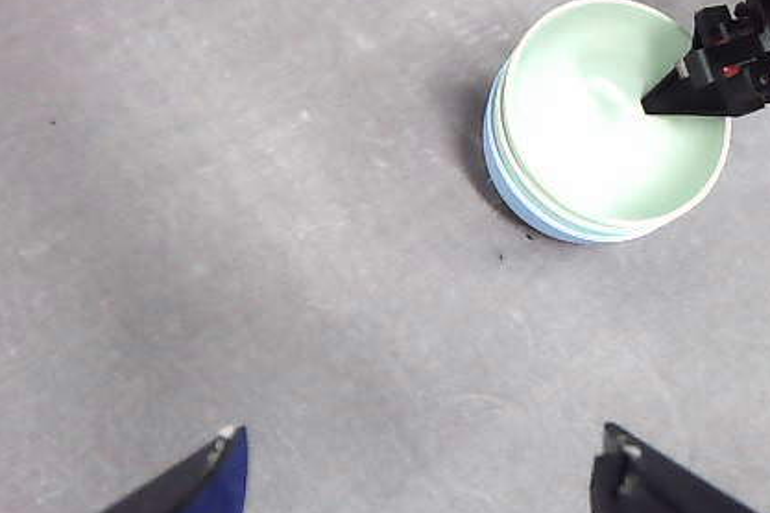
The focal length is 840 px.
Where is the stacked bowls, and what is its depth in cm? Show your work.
Position in the image: (604, 119)
Edge pixels: (545, 15), (649, 231)
Size in pixels = √((649 - 545)² + (231 - 15)²) = 240 px
Real size ≈ 14.3 cm
Distance = focal length × real size / size in pixels = 840 × 14.3 / 240 = 50.0 cm
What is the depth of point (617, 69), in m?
0.53
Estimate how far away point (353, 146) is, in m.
0.56
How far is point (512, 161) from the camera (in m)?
0.49
